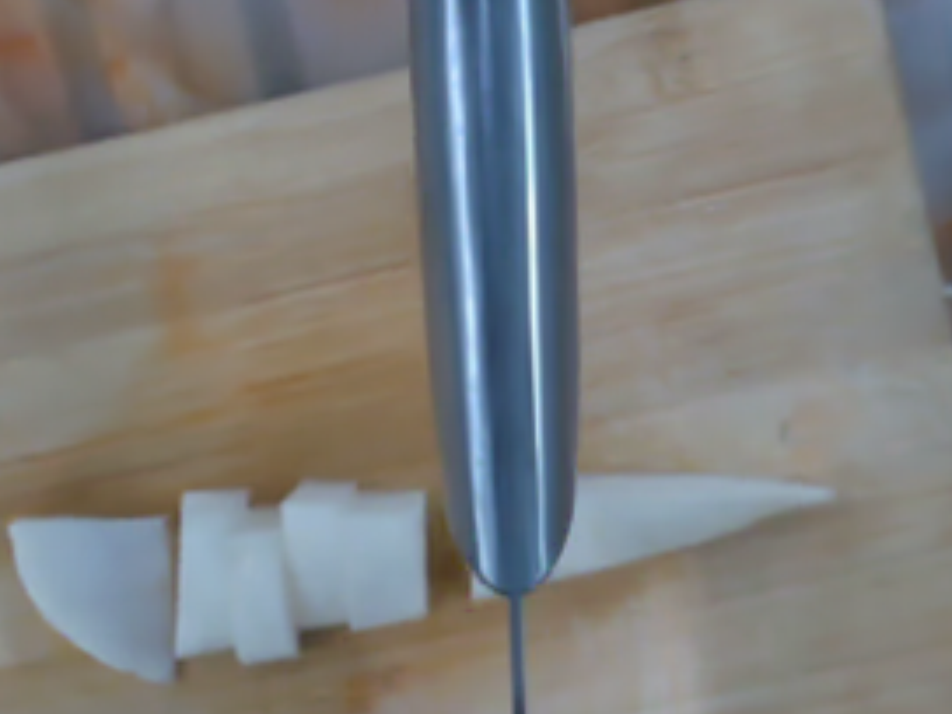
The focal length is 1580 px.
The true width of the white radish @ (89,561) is 2.7 centimetres.
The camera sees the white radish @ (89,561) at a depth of 32.0 centimetres.
